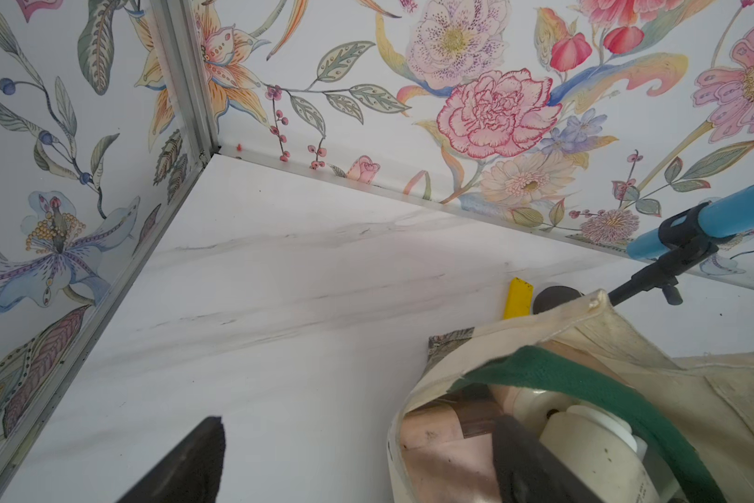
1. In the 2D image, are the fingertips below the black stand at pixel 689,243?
Yes.
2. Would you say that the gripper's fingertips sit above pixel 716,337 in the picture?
No.
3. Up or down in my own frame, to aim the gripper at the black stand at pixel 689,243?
Shift down.
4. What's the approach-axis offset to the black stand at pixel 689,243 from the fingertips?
Roughly 22.9 cm ahead of the tips.
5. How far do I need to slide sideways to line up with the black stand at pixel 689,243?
Around 33.7 cm to the right.
